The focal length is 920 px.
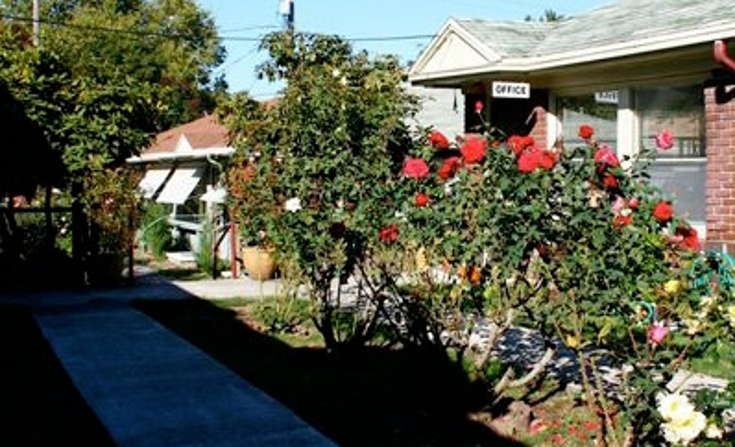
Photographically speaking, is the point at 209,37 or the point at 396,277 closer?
the point at 396,277

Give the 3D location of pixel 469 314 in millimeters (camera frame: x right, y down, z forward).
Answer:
(734, 654, 6610)

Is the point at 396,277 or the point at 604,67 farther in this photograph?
the point at 604,67

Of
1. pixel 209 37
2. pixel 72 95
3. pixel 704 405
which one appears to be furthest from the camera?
pixel 209 37

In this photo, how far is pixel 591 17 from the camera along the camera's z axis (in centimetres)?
1158

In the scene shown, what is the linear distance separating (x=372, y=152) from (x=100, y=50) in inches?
1703

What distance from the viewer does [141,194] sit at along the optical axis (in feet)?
48.8

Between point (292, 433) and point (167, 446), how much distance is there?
730mm

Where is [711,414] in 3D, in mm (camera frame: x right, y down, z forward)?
(1292, 719, 3403)

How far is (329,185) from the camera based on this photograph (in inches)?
296

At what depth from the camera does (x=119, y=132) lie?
13.9 m

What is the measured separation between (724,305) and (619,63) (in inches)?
237

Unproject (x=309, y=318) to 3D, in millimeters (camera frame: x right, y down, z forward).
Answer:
(-594, 981, 9714)

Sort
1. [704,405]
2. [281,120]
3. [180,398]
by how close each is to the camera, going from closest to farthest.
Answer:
1. [704,405]
2. [180,398]
3. [281,120]

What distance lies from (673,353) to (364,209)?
323 cm

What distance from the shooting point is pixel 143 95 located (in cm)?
1406

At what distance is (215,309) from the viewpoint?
11.8 meters

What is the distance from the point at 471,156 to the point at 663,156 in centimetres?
481

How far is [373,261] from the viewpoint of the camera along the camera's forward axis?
7361 millimetres

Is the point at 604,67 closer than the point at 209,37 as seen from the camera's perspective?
Yes

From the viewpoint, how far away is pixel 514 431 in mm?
5701

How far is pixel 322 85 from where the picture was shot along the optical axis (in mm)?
8098

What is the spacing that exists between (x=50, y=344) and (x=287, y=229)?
9.65ft
